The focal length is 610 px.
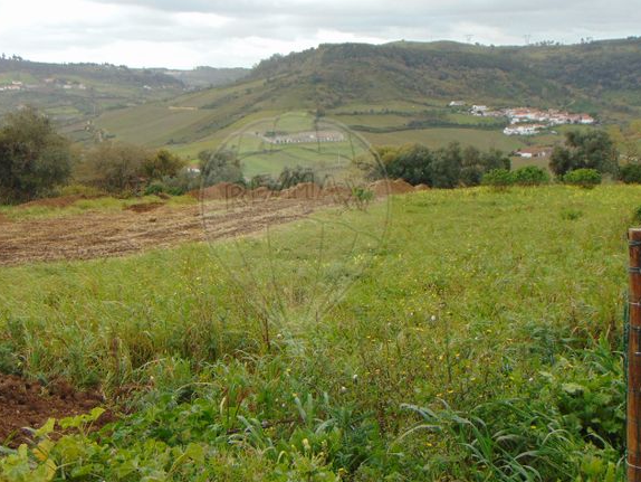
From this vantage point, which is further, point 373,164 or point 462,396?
point 373,164

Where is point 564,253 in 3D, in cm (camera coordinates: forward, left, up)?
(885, -346, -17)

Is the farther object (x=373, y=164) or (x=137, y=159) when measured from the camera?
(x=137, y=159)

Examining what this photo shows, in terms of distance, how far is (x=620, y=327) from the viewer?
481cm

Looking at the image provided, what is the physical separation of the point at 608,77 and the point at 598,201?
65428 mm

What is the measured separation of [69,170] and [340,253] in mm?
20789

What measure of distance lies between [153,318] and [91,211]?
14330 mm

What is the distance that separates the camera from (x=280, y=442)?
3.03m

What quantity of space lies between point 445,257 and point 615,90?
71380 mm

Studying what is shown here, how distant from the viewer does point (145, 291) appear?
6.63 m

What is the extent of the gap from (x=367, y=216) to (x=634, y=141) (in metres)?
25.2

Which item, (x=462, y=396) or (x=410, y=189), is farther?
(x=410, y=189)

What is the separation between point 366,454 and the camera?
322 cm

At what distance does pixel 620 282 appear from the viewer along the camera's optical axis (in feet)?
20.6

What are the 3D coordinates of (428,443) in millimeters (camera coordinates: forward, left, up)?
(3154, -547, -1029)

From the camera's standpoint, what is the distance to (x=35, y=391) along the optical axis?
4.59 metres

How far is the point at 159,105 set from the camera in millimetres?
67741

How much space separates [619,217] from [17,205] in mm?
18961

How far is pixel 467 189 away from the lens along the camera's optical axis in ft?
71.1

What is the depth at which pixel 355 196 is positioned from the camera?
5.24m

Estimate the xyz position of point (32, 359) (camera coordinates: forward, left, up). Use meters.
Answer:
(5.00, 2.39, -0.98)

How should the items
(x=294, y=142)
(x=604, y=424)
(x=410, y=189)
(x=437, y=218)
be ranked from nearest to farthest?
(x=604, y=424) → (x=294, y=142) → (x=437, y=218) → (x=410, y=189)

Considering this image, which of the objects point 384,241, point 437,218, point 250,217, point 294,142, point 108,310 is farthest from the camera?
point 437,218
